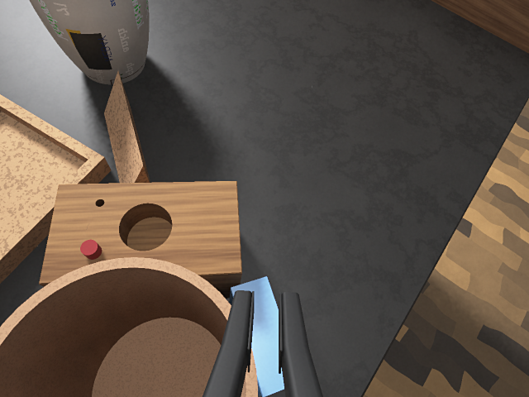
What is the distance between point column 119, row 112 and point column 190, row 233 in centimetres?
roughly 15.1cm
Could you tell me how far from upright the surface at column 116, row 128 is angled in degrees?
roughly 27°
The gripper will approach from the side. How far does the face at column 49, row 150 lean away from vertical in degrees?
roughly 90°
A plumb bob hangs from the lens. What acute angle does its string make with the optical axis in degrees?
roughly 28°
